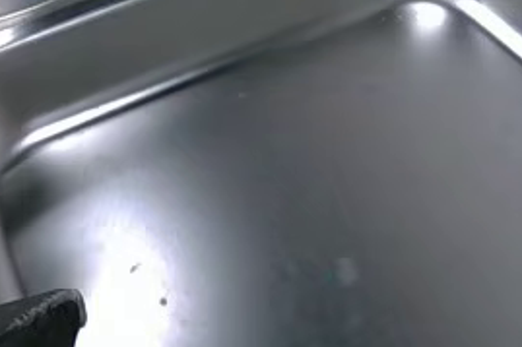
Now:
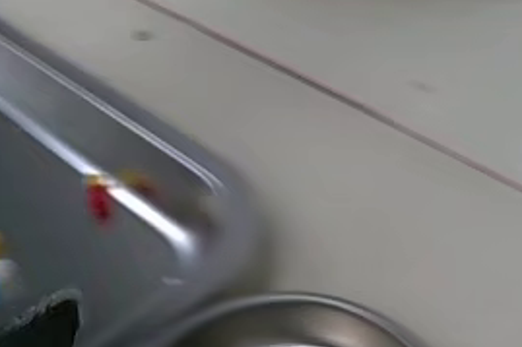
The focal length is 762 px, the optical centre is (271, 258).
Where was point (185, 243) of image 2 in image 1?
out of view
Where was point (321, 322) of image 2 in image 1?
out of view
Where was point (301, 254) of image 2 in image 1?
out of view
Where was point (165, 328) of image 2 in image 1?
out of view
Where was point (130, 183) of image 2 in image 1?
out of view
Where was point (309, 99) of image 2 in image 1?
out of view
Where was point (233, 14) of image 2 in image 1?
out of view
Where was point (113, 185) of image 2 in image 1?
out of view
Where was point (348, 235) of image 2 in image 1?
out of view
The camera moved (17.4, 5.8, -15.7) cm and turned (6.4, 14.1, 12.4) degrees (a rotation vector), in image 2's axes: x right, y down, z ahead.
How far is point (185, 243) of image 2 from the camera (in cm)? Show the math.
In image 1: out of view, so can't triangulate
Depth by eye ≈ 28.4 cm
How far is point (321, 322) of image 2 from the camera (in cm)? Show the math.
In image 1: out of view, so can't triangulate
Depth by eye ≈ 23.5 cm
